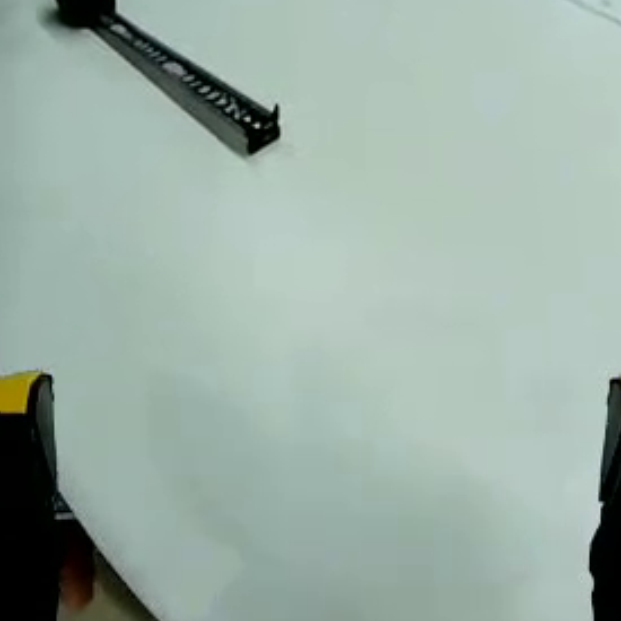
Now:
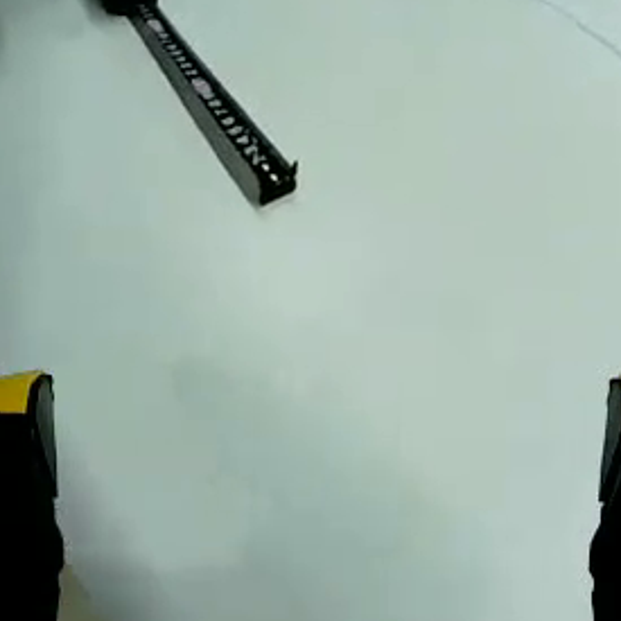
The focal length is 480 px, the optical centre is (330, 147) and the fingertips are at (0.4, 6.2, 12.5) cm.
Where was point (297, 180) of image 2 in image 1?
[280, 125]
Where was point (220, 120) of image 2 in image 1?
[196, 91]
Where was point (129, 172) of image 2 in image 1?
[114, 152]
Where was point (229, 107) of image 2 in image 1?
[202, 78]
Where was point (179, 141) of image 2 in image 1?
[156, 117]
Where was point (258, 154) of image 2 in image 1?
[239, 110]
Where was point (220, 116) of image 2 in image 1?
[196, 87]
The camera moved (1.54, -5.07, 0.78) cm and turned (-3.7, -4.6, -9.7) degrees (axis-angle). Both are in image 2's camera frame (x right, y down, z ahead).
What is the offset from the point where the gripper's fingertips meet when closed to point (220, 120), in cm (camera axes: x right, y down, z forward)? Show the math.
In image 1: (196, 91)
Lens distortion: small
Without the rotation = (196, 91) rotated by (3.7, 4.6, 9.7) degrees = (249, 42)
Parallax in y = 42 - 120 = -78 px
Pixels from centre = 42 - 147 = -105 px
Depth = (focal length * move down - pixels from centre * move ahead) / parallax = (480 * (-5.07) - (-105) * 0.78) / (-78) = (-2433.6 - (-81.9)) / (-78) = -2351.7 / (-78) = 30.1 cm
Right of the camera ≈ -7.1 cm
Down from the camera ≈ -1.7 cm
Offset = (right, down, depth) - fingertips = (-7.1, -1.7, 30.1) - (0.4, 6.2, 12.5) = (-7.5, -7.9, 17.6) cm
Between the fingers? no
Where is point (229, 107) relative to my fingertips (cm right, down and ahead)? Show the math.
In image 1: (202, 78)
Lens distortion: small
Without the rotation = (202, 78) rotated by (3.7, 4.6, 9.7) degrees = (257, 30)
Parallax in y = 30 - 107 = -77 px
Pixels from centre = 30 - 147 = -117 px
Depth = (focal length * move down - pixels from centre * move ahead) / parallax = (480 * (-5.07) - (-117) * 0.78) / (-77) = (-2433.6 - (-91.26)) / (-77) = -2342.34 / (-77) = 30.4 cm
Right of the camera ≈ -6.6 cm
Down from the camera ≈ -2.6 cm
Offset = (right, down, depth) - fingertips = (-6.6, -2.6, 30.4) - (0.4, 6.2, 12.5) = (-7.0, -8.8, 17.9) cm
Between the fingers? no
